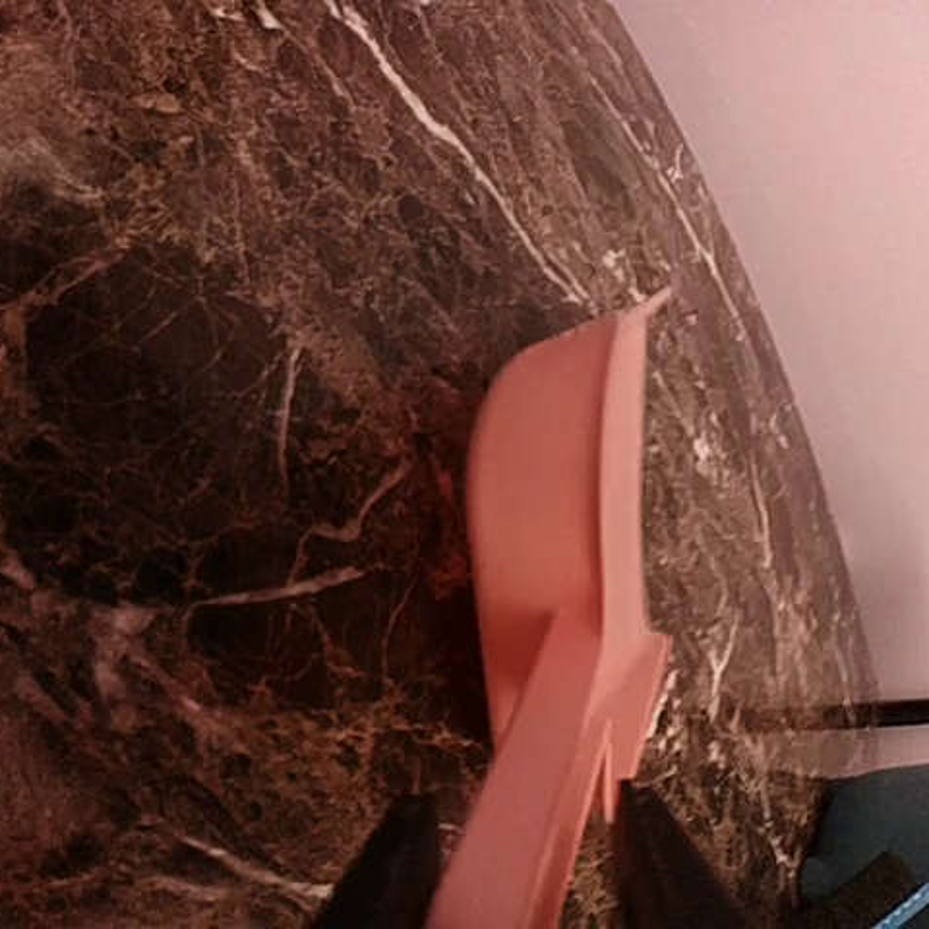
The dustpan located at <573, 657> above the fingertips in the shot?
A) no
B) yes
B
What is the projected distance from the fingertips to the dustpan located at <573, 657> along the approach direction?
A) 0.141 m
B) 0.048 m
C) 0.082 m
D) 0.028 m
D
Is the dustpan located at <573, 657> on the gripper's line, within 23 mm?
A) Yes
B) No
A
